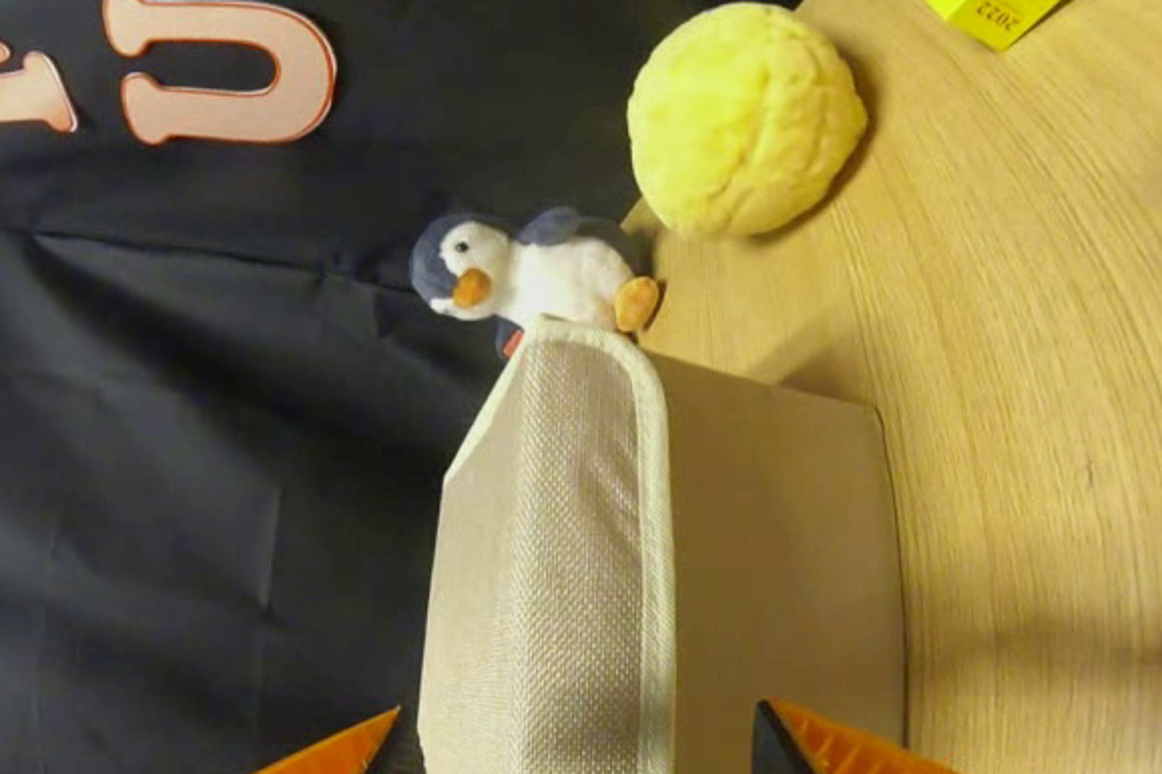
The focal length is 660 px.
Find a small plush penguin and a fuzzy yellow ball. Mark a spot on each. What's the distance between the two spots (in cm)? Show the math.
Small plush penguin: at (552, 269), depth ≈ 54.6 cm
Fuzzy yellow ball: at (749, 119), depth ≈ 29.7 cm
Difference in the image plane ≈ 11.4 cm
Depth difference = 54.6 − 29.7 = 24.9 cm
Distance = √(difference in the image plane² + depth difference²) = √(11.4² + 24.9²) = 27.4 cm
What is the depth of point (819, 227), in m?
0.367
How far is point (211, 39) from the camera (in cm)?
51.4
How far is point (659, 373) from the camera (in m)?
0.226
